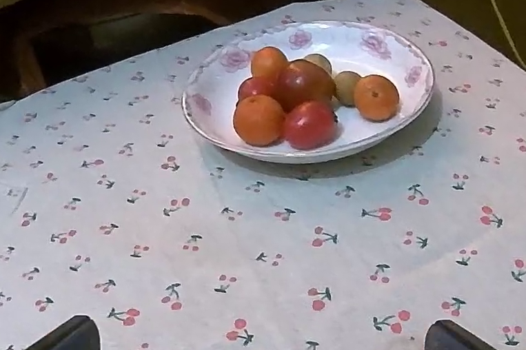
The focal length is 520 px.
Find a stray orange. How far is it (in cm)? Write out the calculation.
Location: (373, 94)
Edges: (376, 74), (376, 121)
Span in pixels = 121 - 74 = 47 px
True span ≈ 3.2 cm
Depth = focal length · true span / span in pixels = 520 · 3.2 / 47 = 35.4 cm
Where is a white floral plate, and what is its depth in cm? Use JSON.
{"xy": [354, 47], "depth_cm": 40.8}
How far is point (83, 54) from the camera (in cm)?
55.4
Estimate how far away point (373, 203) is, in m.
0.305
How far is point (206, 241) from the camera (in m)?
0.305
